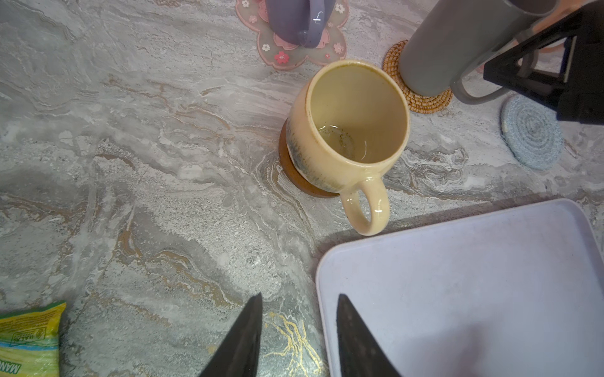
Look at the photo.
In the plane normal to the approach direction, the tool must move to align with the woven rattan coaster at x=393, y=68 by 0.129 meters to the right and 0.090 meters up.
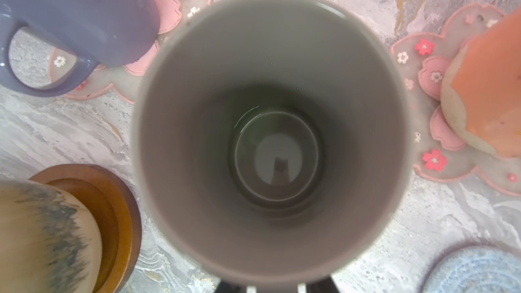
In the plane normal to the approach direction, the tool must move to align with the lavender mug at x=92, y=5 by 0.111 meters to the left and 0.096 meters up.
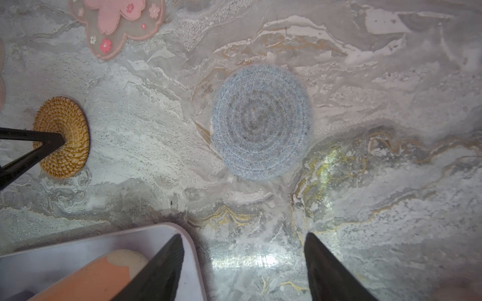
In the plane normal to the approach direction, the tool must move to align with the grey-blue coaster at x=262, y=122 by 0.020 meters to the right and 0.032 meters up.
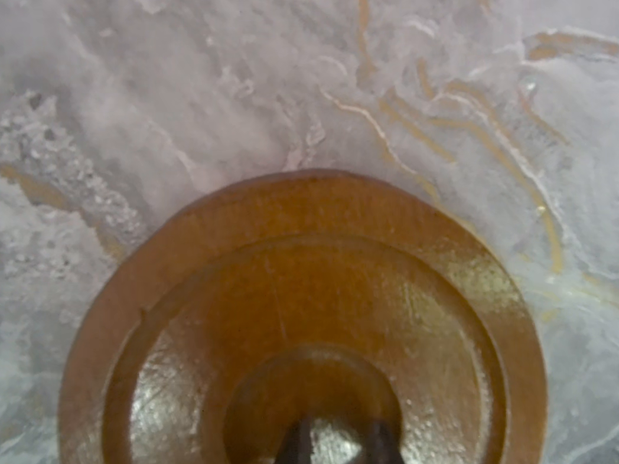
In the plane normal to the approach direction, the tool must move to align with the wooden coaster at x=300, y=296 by 0.009 meters to the left and 0.034 meters up.
